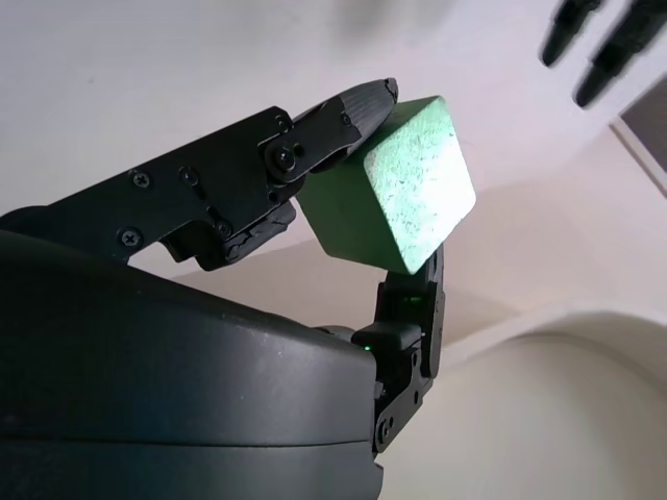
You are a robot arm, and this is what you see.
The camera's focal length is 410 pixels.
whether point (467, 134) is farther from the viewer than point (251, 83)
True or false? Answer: true
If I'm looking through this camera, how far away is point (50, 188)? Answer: 0.383 meters
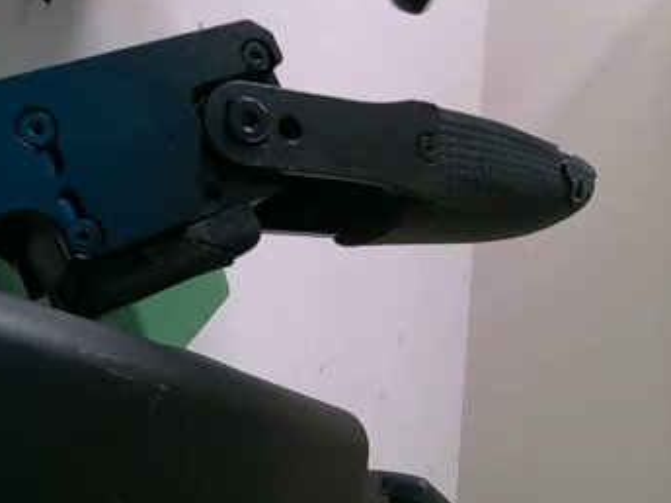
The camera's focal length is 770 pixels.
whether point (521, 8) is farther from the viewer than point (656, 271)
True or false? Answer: true
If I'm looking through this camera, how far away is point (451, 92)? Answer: 0.700 meters
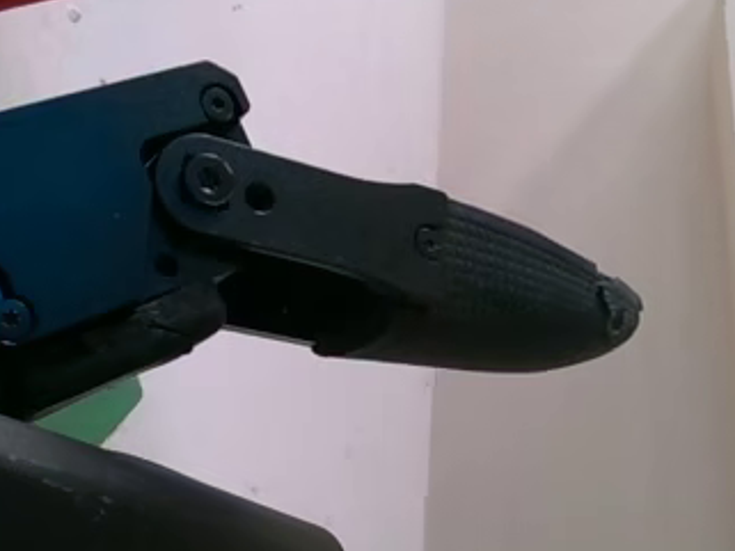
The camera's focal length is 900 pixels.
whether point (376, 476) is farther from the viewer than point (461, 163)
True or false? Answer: false
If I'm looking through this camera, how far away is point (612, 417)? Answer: 0.780 meters
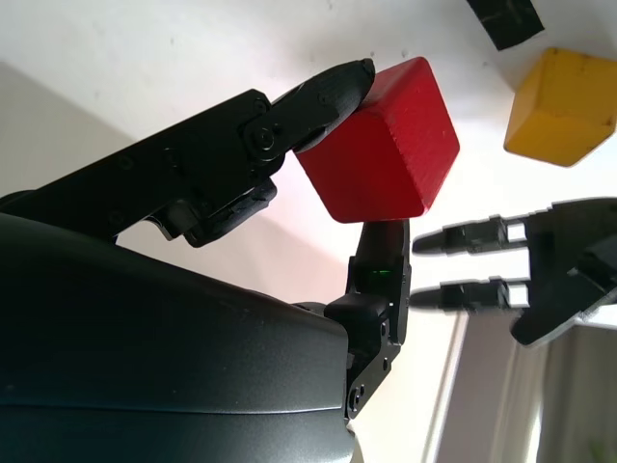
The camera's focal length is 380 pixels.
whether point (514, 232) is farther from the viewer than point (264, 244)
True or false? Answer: false
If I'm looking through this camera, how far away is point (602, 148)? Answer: 0.293 meters
